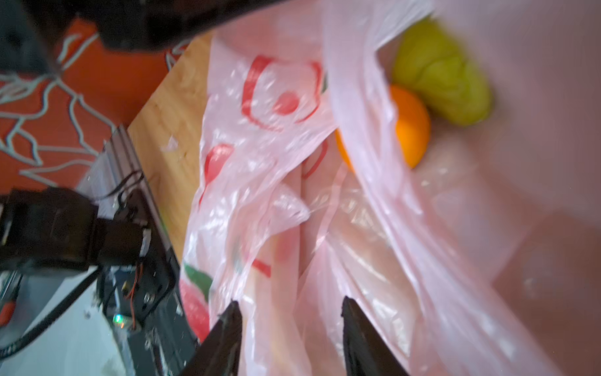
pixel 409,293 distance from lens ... 0.182 m
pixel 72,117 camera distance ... 0.431 m
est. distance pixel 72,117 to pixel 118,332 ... 0.407 m
